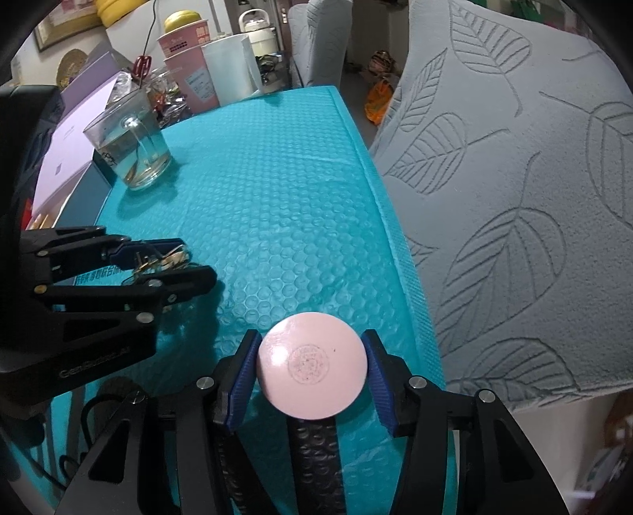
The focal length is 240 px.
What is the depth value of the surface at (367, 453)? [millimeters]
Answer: ~91 millimeters
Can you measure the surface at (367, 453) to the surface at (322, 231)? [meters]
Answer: ~0.132 meters
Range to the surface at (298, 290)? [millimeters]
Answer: ~139 millimeters
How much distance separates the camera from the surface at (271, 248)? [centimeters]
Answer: ~15.7 centimeters
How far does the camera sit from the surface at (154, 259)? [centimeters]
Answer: ~13.0 centimeters
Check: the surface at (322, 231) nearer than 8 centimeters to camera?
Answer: no
